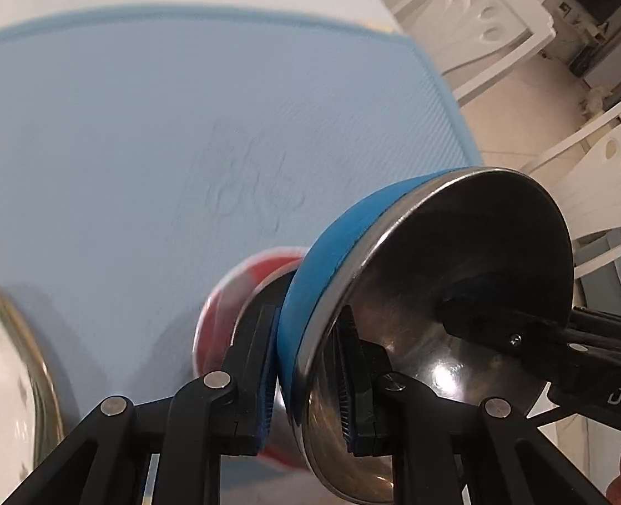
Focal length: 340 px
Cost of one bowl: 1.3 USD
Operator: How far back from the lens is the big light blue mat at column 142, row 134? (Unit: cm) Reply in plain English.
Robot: Maybe 25.9 centimetres.
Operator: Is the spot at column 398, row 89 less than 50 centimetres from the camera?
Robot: Yes
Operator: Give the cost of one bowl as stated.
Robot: 1.3 USD
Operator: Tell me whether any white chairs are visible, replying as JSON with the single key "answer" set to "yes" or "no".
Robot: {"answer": "yes"}
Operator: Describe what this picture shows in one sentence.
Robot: A black gripper holds a shiny metal bowl with a blue outside above a light blue surface, with a red and white round item beneath it and white plastic chairs in the background.
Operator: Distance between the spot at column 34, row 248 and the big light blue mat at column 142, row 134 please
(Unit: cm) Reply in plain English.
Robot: ~13.5 centimetres
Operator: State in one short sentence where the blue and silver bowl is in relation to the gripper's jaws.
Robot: The rim of the bowl is between the gripper's jaws.
